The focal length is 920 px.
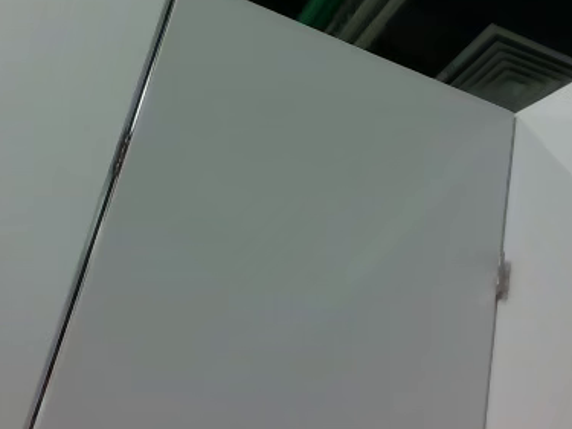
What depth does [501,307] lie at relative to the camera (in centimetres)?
95.0

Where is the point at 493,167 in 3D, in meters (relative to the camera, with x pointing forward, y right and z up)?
(1.021, 0.226, 0.052)

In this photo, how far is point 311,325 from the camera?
864mm

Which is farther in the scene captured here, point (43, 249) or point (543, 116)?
point (543, 116)

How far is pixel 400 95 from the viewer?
3.311 ft

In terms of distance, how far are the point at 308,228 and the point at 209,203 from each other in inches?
4.01

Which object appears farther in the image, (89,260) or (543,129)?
(543,129)

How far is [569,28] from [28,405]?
2.718 m

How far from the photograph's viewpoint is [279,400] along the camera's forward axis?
0.825 meters

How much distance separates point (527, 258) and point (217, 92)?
1.162 ft

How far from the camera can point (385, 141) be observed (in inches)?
38.48

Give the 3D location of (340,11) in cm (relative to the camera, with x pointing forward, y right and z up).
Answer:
(342.6, 20.4, 75.6)

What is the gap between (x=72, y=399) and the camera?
76.0cm

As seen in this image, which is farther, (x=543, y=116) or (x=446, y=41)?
(x=446, y=41)

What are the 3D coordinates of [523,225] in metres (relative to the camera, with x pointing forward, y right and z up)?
(0.976, 0.246, -0.011)

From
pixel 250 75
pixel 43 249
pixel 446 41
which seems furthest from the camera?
pixel 446 41

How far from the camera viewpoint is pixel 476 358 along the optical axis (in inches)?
36.20

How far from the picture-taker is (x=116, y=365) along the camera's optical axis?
784 mm

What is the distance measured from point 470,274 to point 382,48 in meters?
2.586

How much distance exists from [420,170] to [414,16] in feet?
7.819

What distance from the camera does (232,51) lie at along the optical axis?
94.8 centimetres

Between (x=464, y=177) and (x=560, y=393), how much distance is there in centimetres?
26.0

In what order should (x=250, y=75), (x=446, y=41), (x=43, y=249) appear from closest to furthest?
(x=43, y=249)
(x=250, y=75)
(x=446, y=41)
